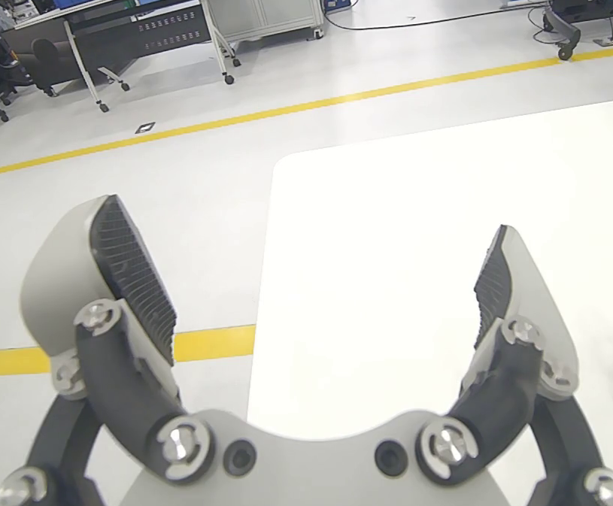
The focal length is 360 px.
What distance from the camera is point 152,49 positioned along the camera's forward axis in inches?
103.86

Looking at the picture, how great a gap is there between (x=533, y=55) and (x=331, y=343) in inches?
98.21

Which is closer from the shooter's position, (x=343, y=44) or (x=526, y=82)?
(x=526, y=82)

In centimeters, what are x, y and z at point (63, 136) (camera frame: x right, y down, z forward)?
(-182.9, -86.7, 262.9)

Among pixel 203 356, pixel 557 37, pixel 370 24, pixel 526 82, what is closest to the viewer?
pixel 203 356

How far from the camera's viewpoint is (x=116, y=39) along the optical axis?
101.58 inches

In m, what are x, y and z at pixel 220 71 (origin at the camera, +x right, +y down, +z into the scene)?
(-0.717, -1.492, 2.820)

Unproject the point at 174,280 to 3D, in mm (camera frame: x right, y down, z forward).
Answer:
(-519, 107, 1446)

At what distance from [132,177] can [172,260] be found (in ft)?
2.58

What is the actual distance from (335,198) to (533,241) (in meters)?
0.21

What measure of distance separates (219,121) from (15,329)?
1.50m

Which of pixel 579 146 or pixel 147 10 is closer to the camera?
pixel 579 146

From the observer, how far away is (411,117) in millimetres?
1811

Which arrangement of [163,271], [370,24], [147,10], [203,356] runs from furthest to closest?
[370,24]
[147,10]
[163,271]
[203,356]

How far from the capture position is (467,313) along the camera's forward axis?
0.986 feet

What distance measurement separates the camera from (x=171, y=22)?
248.6 cm

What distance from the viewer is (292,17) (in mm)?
2858

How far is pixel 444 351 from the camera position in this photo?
0.29m

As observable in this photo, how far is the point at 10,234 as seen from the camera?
6.306 feet

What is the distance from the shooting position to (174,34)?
2.55 m

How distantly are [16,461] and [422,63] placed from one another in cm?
270.9

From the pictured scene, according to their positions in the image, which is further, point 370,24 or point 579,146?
point 370,24

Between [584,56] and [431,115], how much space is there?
3.438 feet
